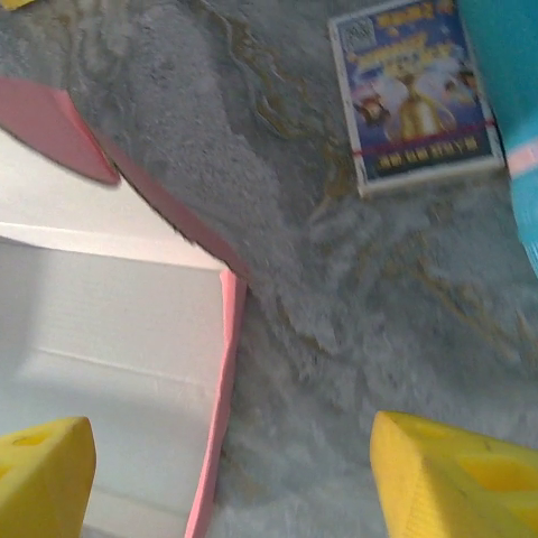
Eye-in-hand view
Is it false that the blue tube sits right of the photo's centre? no
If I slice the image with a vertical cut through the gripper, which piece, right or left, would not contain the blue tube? left
